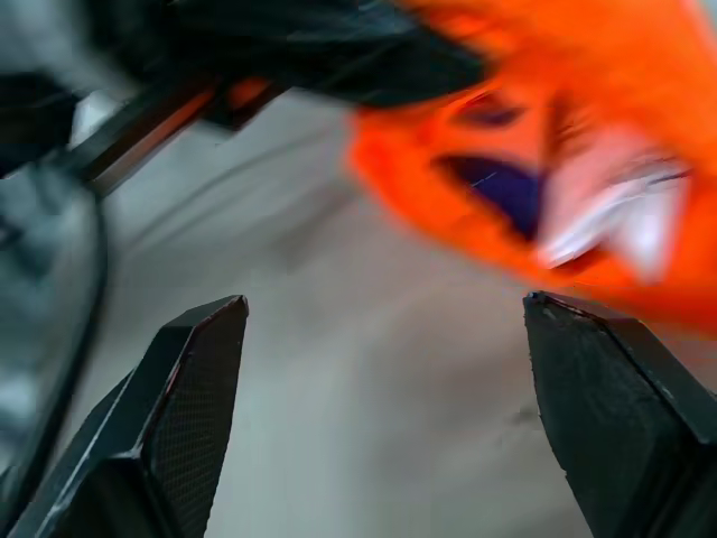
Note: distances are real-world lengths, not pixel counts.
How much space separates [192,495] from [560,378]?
0.218 feet

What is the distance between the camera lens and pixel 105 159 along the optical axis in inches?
4.38

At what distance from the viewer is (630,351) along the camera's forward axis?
66 millimetres

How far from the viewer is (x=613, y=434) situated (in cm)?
6.7

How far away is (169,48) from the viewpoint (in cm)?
11.5

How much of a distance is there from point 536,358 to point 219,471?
6.7cm

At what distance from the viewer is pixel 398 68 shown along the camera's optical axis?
10.0cm

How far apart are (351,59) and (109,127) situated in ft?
0.209

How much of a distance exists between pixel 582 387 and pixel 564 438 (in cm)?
1.2

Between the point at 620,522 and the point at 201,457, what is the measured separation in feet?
0.210

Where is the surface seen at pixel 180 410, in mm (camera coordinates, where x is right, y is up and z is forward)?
(-25, -21, 64)

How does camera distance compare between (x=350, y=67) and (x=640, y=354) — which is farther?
(x=350, y=67)

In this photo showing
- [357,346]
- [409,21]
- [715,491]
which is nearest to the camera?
[715,491]

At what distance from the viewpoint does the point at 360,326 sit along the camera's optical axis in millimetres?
153

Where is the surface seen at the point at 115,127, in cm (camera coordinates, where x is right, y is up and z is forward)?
(-6.0, 3.6, 11.2)

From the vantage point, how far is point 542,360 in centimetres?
9.0

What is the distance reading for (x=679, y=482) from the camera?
0.189 feet

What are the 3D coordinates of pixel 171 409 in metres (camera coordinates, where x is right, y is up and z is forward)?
(-0.025, -0.020, 0.062)

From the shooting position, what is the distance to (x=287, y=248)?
189 millimetres

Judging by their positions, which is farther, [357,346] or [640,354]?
[357,346]

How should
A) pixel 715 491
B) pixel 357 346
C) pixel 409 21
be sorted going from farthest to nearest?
pixel 357 346
pixel 409 21
pixel 715 491

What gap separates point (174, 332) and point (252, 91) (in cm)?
8.6

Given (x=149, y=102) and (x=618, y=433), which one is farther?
(x=149, y=102)
